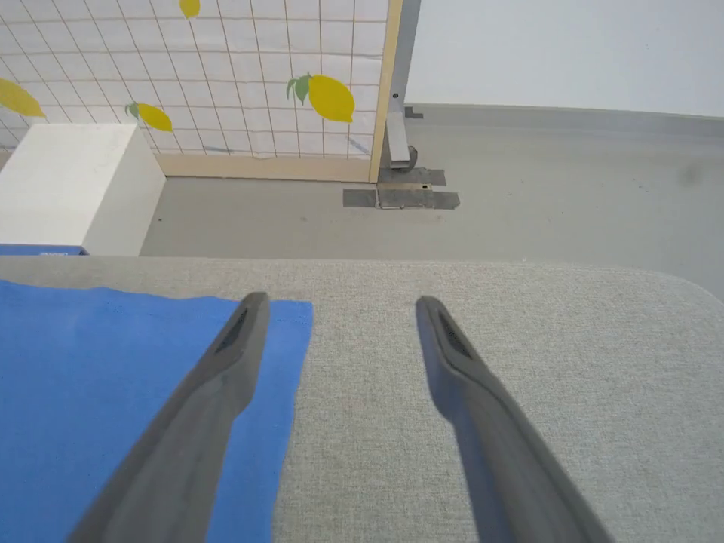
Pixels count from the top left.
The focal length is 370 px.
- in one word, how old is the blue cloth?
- unknown
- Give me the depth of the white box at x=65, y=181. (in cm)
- around 59.8 centimeters
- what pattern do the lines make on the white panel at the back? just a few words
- a square grid
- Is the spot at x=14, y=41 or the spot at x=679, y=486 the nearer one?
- the spot at x=679, y=486
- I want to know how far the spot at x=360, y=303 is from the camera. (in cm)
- around 28.2 centimeters
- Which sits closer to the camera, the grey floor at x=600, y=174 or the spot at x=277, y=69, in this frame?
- the spot at x=277, y=69
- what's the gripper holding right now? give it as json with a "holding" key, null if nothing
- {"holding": null}
